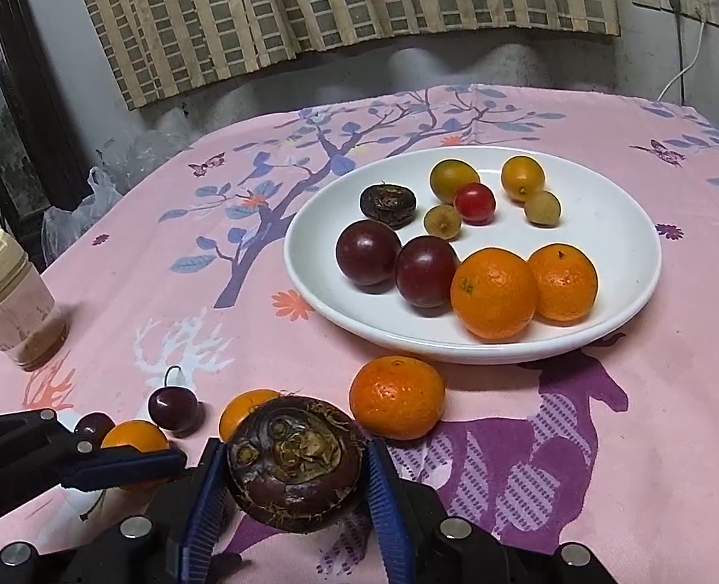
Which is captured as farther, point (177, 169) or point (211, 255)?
point (177, 169)

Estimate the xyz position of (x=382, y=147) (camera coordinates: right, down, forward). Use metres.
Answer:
(0.031, -0.169, 0.466)

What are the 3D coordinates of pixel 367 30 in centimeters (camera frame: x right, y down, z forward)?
(4.3, -62.1, 84.3)

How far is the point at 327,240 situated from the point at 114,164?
4.057 feet

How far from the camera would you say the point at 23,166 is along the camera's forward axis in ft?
3.931

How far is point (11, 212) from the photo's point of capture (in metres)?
1.370

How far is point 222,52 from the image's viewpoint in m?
0.906

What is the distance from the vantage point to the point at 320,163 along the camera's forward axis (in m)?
0.470

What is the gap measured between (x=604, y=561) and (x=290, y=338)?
20.9 centimetres

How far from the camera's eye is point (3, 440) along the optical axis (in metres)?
0.124

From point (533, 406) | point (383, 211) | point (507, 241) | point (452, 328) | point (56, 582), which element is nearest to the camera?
point (56, 582)

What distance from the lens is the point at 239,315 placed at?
28.0 cm

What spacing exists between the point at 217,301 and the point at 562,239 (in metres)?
0.260

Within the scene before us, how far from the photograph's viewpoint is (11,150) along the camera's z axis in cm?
115.6

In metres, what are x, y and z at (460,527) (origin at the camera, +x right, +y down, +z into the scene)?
(0.023, 0.048, 0.076)

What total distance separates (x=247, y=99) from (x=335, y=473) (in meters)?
1.251

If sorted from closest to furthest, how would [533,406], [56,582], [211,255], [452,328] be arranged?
[56,582], [533,406], [452,328], [211,255]

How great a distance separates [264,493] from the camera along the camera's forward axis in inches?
3.87

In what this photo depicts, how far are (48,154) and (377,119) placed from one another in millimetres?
1360

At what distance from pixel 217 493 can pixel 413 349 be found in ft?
0.369

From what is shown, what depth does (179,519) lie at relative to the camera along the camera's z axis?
0.073m

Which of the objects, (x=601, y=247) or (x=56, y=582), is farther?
(x=601, y=247)
